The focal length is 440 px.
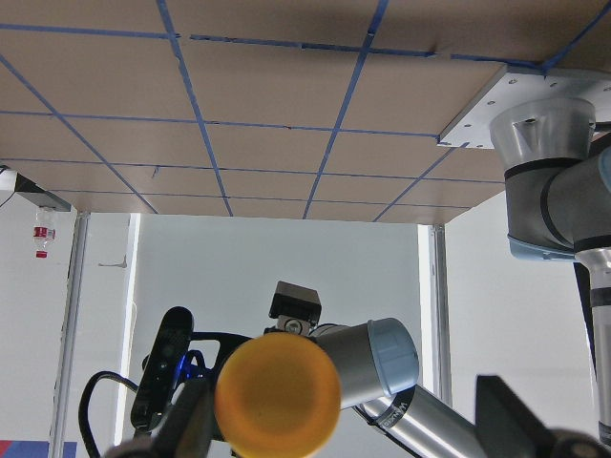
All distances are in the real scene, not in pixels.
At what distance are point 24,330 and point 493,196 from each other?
2.445m

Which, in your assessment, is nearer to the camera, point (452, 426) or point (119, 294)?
point (452, 426)

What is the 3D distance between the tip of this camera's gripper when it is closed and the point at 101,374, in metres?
0.278

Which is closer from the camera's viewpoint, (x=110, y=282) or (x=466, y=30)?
(x=466, y=30)

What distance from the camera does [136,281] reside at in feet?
8.137

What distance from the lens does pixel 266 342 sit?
144 mm

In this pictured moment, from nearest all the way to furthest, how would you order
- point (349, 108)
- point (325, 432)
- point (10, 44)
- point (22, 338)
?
1. point (325, 432)
2. point (10, 44)
3. point (349, 108)
4. point (22, 338)

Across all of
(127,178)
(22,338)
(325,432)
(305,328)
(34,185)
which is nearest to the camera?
(325,432)

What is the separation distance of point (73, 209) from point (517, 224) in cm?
133.9

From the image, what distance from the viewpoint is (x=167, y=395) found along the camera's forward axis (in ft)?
1.012

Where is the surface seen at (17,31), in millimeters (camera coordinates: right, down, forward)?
(-356, -237, 531)

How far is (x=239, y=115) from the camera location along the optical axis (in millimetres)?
752

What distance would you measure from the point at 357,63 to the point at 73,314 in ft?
3.853

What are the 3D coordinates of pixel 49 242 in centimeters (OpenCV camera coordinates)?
(-84.3, 5.4, 141.7)

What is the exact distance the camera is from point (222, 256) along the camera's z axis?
252.2 cm

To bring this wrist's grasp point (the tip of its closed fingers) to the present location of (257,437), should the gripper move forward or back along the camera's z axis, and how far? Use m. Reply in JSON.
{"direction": "back", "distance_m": 0.027}

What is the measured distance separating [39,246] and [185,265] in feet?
3.724

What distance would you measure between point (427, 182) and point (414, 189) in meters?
0.061

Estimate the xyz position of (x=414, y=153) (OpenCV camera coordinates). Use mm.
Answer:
(213, -150, 909)

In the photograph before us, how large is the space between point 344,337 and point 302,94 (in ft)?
1.295

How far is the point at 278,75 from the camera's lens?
24.68 inches

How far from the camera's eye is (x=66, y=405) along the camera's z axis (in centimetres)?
127.7

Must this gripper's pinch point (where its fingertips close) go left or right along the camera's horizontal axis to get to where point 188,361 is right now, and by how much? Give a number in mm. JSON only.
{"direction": "left", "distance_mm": 100}

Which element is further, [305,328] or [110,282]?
[110,282]

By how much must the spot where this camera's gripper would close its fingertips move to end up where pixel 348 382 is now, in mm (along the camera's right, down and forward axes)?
(25, 90, 263)

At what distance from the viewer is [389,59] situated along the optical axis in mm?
584

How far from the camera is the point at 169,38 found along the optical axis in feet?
1.787
